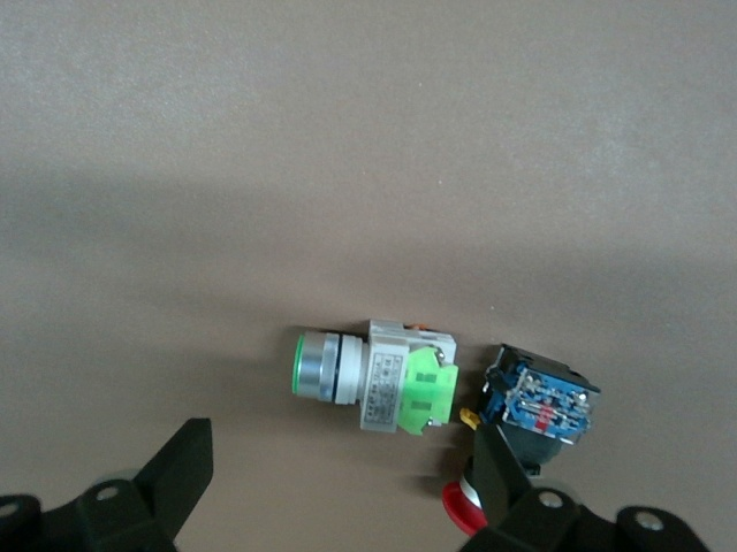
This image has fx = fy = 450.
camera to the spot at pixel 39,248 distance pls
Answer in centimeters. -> Approximately 17.8 cm
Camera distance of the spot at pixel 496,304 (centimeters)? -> Approximately 18.9 cm
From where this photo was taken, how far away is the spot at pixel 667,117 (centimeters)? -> Approximately 17.4 cm
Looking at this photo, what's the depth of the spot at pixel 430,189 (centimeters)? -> Approximately 17.7 cm
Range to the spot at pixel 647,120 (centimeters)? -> Approximately 17.4 cm
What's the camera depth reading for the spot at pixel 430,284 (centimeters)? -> Approximately 18.6 cm
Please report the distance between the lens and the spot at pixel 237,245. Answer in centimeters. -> Approximately 18.0 cm
